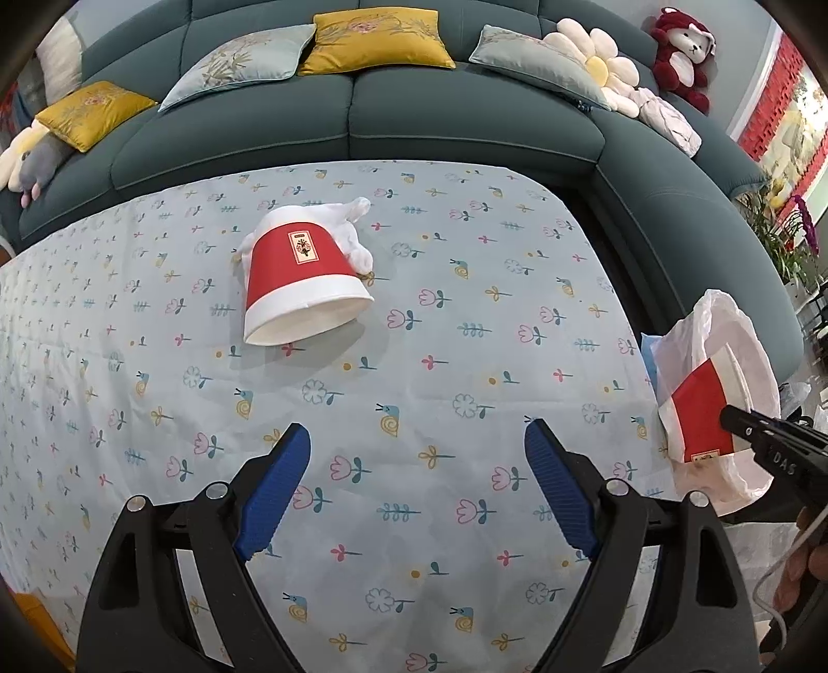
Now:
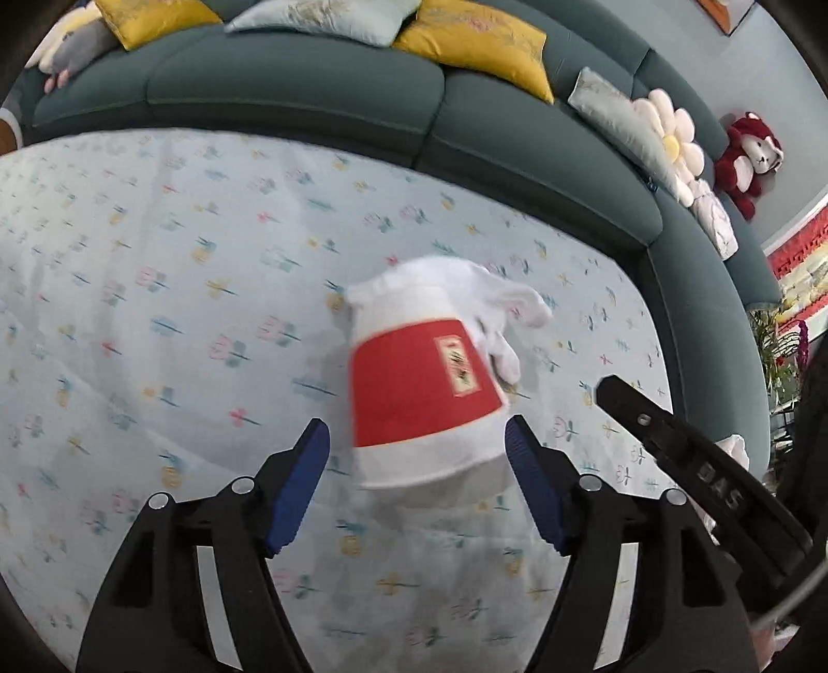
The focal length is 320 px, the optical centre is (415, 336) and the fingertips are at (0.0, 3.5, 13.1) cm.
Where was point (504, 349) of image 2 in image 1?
[355, 249]
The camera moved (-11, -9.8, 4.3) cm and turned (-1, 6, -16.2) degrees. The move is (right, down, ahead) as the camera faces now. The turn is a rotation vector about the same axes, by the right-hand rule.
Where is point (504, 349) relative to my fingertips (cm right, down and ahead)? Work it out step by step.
Match in image 1: (355, 249)
Lens distortion: small
With the camera's turn undone = (355, 249) rotated by (1, -6, 16.2) degrees = (348, 223)
Parallax in x = 348 - 504 = -156 px
Pixels from centre = 348 - 415 = -67 px
Depth = (focal length * move right - pixels from centre * move ahead) / parallax = (320 * (-11) - (-67) * 4.3) / (-156) = (-3520 - (-288.1)) / (-156) = -3231.9 / (-156) = 20.7 cm
Right of the camera ≈ 5.9 cm
Down from the camera ≈ 0.9 cm
Offset = (right, down, depth) - fingertips = (5.9, 0.9, 20.7) - (0.0, 3.5, 13.1) = (5.9, -2.6, 7.6) cm
Would closing now pinch that exact spot? no
